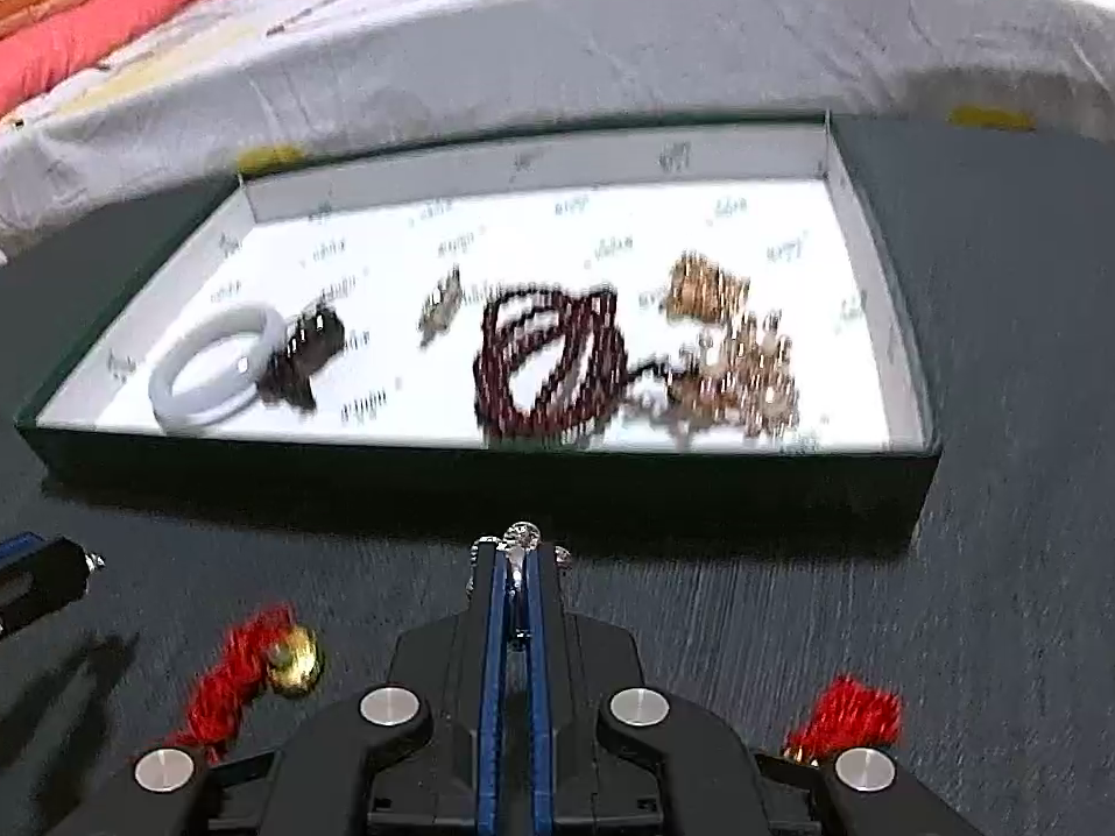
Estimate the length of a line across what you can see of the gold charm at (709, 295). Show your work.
Physical span ≈ 2.8 cm
Edges: (670, 281), (741, 306)
Span in the image = sqrt((741 - 670)^2 + (306 - 281)^2) = 75 px
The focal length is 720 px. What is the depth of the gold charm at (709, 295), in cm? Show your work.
Depth = focal length * physical span / span in the image = 720 * 2.8 / 75 = 26.9 cm
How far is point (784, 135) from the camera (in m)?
0.31
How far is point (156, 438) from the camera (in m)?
0.22
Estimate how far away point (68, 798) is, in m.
0.16
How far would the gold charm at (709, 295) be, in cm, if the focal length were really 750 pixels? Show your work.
Depth = focal length * physical span / span in the image = 750 * 2.8 / 75 = 28.0 cm
